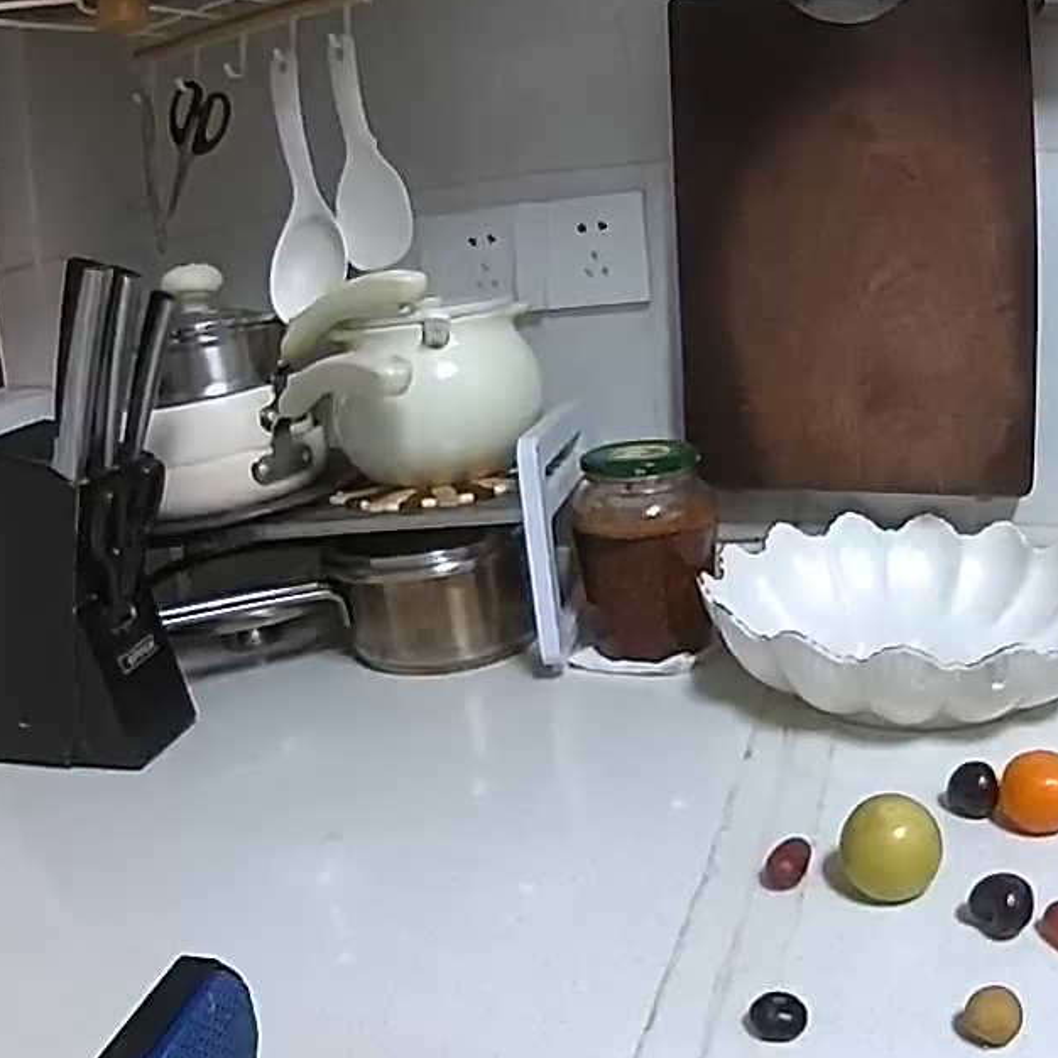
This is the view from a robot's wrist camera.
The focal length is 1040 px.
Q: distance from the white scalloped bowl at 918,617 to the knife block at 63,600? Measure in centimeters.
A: It comes to 59.6cm.
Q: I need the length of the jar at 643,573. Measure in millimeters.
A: Estimated 154mm.
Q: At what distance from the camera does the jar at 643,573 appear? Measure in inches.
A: 27.6in or so.
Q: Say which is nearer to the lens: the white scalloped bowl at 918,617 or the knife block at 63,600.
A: The knife block sits closer.
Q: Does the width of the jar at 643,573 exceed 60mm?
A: yes
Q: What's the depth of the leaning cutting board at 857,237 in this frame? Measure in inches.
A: About 27.6in.
